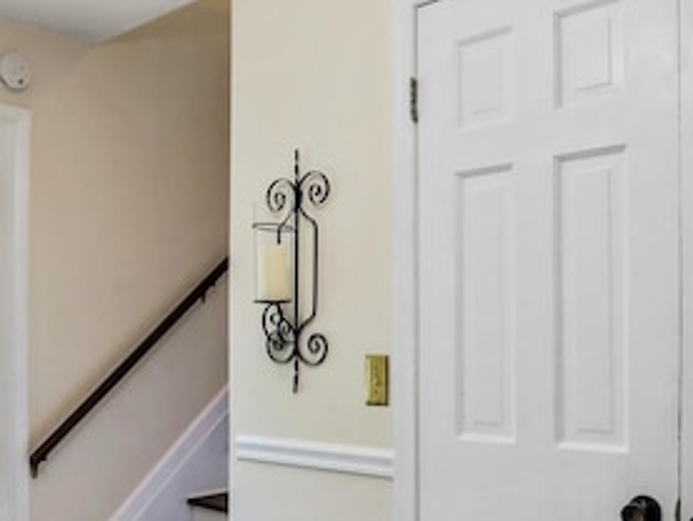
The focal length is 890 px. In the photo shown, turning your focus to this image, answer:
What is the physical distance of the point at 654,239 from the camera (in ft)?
6.08

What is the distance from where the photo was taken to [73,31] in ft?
11.2

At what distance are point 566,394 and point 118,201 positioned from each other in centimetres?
220

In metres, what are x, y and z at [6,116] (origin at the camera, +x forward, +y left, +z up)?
(3.20, 1.25, 0.52)

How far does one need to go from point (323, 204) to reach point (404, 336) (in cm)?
45

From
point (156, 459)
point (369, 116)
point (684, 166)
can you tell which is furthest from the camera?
point (156, 459)

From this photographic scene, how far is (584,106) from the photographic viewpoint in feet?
6.46

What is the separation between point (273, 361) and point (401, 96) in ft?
2.62

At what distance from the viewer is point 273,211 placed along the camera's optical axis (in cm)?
253

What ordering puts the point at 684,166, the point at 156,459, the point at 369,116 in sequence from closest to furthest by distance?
the point at 684,166 < the point at 369,116 < the point at 156,459

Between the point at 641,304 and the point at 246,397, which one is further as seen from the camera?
the point at 246,397

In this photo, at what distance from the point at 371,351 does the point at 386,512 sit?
40 centimetres

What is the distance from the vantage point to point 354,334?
91.9 inches

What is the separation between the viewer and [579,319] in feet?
6.37

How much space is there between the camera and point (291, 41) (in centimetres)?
254

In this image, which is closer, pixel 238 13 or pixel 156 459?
pixel 238 13

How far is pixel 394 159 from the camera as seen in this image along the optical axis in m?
2.26

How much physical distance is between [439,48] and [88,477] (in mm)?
2162

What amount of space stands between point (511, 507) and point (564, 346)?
38 centimetres

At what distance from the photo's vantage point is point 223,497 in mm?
3788

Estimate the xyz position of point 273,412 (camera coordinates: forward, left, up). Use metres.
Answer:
(2.49, 0.21, -0.43)

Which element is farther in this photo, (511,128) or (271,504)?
(271,504)

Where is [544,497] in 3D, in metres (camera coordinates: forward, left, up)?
(1.96, -0.42, -0.51)
